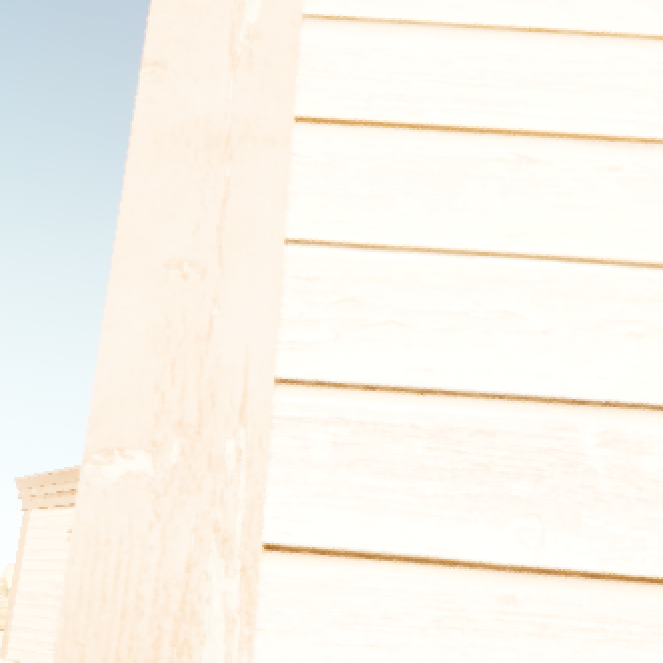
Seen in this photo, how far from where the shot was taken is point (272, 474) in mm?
624

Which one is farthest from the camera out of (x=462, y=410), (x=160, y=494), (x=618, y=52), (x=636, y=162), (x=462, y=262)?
(x=618, y=52)

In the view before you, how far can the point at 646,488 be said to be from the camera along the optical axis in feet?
2.24

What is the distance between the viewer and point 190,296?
67 centimetres

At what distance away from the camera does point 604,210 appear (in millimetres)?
820

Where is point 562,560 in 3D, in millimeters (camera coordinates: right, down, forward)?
(217, 223, 636)

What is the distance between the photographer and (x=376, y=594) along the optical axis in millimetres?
590

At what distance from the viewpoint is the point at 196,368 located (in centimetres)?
63

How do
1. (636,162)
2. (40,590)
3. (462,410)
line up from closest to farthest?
(462,410) < (636,162) < (40,590)

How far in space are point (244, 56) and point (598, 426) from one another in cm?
57

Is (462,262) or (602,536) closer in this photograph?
(602,536)

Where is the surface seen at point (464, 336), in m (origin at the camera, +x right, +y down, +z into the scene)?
(0.13, 0.01, 0.72)

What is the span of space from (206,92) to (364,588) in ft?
1.89

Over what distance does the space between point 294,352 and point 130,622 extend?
1.04 ft

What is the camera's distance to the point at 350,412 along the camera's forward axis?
0.67m

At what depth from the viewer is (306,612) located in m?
0.57

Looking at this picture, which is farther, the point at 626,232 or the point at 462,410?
the point at 626,232

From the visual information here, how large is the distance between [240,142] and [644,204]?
46 cm

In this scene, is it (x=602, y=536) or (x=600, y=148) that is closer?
(x=602, y=536)

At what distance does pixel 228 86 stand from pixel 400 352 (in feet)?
1.21

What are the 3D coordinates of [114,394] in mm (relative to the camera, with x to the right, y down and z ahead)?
(-215, 62, 607)

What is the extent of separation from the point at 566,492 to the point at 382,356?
22cm

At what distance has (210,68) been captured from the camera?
0.80 meters
